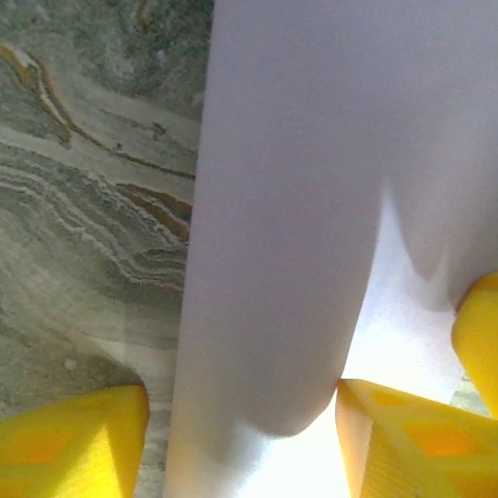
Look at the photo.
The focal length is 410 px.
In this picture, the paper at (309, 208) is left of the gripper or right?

right

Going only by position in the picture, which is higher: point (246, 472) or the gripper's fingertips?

the gripper's fingertips

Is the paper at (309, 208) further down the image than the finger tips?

no

